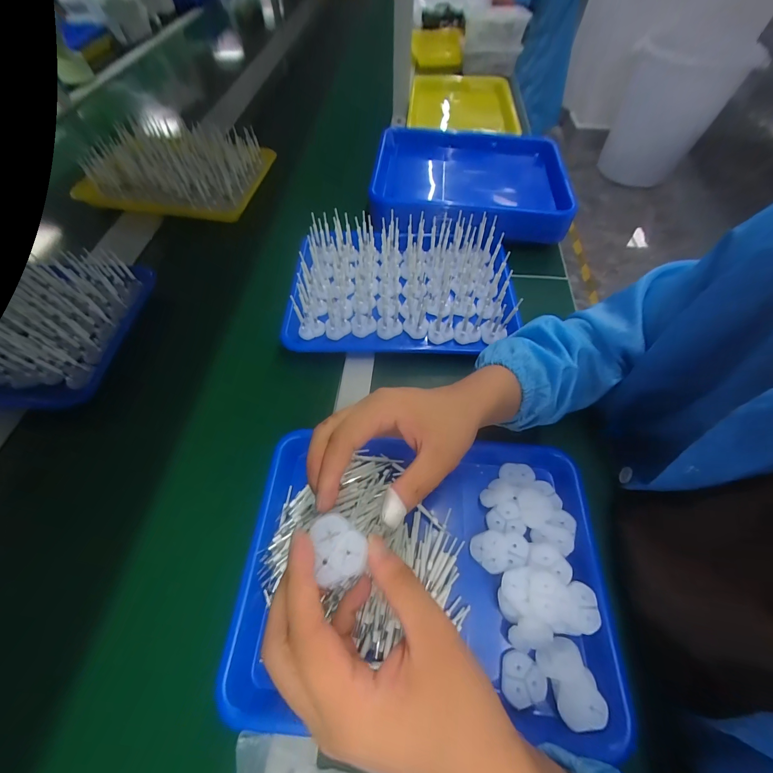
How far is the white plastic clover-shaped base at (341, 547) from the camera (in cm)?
19.5
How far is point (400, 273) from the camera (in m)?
0.45
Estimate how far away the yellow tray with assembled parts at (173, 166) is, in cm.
64.4
